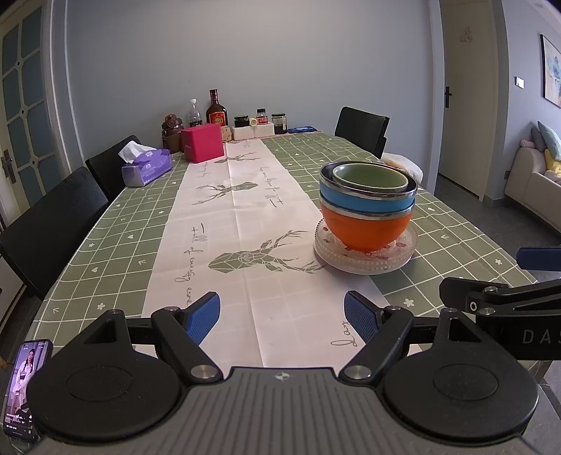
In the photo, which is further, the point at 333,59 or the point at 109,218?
the point at 333,59

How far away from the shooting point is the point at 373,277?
326 millimetres

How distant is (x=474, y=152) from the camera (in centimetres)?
203.5

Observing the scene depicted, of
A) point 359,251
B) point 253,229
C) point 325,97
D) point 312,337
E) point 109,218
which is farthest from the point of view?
point 325,97

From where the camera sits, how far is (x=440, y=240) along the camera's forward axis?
14.91 inches

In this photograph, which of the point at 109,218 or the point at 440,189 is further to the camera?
the point at 440,189

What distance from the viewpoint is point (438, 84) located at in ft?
4.033

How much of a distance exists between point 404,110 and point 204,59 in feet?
3.738

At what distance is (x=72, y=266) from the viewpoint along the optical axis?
38.0 centimetres

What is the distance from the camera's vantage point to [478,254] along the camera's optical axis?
0.336 meters

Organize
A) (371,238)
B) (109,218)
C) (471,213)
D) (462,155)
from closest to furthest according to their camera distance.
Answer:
(371,238), (109,218), (471,213), (462,155)

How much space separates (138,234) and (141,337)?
446mm

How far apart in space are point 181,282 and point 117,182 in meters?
0.628

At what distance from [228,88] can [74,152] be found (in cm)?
90.5

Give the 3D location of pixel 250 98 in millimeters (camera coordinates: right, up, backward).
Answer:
(-148, 656, -1143)

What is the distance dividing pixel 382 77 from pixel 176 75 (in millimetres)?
1080

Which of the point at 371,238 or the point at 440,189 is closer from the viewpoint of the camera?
the point at 371,238

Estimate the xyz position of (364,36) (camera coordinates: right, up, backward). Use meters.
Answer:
(0.445, 1.058, -1.059)

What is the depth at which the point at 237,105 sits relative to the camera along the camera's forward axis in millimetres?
1147

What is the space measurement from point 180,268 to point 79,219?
39.7 cm

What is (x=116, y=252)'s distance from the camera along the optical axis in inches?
16.42

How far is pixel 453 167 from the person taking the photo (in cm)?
243.1

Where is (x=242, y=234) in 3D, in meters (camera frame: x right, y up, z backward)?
(-0.065, -0.002, -0.440)
